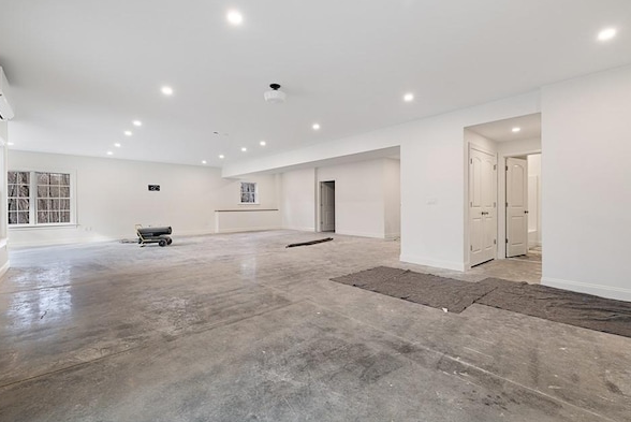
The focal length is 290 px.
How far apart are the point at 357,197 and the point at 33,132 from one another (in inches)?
332

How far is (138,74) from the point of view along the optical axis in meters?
3.51

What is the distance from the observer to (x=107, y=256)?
22.0 feet

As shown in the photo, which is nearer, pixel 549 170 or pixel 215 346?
pixel 215 346

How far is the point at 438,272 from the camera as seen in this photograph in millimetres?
4749

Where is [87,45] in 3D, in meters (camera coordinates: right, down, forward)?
(-2.25, -1.64, 2.88)

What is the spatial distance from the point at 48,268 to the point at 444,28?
7.27 meters

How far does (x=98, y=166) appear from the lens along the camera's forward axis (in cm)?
950

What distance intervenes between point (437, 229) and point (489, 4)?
141 inches

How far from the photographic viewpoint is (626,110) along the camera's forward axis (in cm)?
318

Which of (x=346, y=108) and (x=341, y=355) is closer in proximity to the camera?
(x=341, y=355)

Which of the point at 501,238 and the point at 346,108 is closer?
the point at 346,108

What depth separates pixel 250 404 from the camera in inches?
66.4

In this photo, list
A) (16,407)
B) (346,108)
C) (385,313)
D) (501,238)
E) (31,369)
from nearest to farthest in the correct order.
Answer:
(16,407)
(31,369)
(385,313)
(346,108)
(501,238)

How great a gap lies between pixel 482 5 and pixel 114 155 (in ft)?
34.0

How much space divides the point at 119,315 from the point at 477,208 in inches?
218

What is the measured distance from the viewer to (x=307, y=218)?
1197 centimetres

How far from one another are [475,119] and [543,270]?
2.43 metres

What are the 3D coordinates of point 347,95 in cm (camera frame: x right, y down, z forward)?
(47, -171, 417)

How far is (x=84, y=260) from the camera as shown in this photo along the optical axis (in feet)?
20.4

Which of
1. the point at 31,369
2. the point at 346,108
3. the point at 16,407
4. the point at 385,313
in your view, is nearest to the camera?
the point at 16,407

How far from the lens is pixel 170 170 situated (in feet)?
35.7

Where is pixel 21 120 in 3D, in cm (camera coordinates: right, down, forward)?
(-544, -168, 545)
